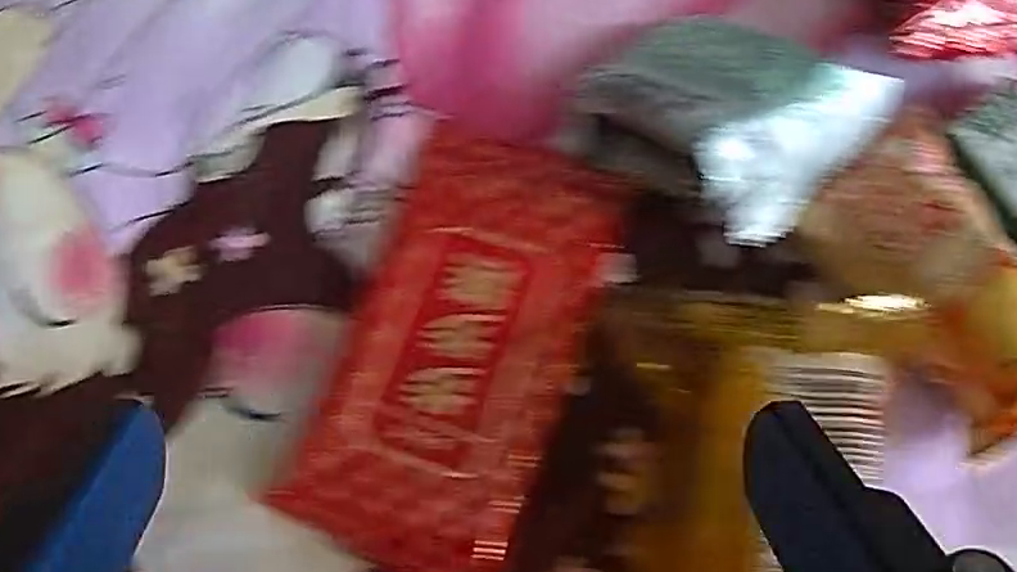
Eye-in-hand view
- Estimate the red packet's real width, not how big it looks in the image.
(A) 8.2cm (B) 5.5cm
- B
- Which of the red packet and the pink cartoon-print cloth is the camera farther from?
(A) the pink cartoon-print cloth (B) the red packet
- A
